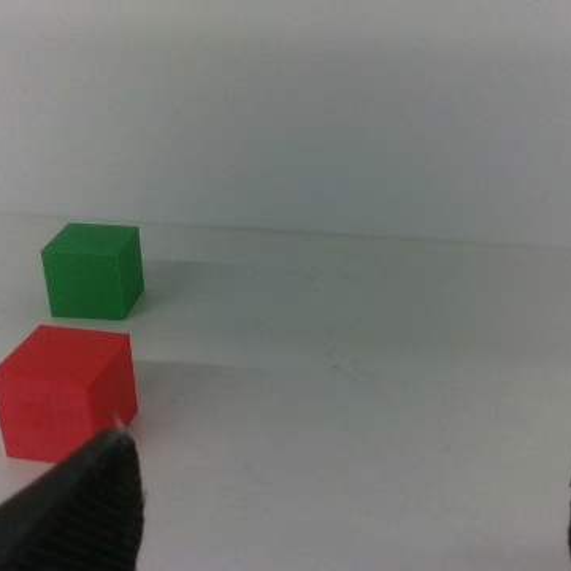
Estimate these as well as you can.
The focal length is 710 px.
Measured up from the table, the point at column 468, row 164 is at seventy-two millimetres.
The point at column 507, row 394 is zero millimetres above the table.
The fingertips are one hundred sixty-seven millimetres off the table.
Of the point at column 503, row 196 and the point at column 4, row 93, the point at column 4, row 93 is higher.
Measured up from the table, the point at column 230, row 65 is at one hundred forty-seven millimetres.
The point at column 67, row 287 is twenty-five millimetres above the table.
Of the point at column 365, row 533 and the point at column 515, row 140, the point at column 365, row 533 is lower.
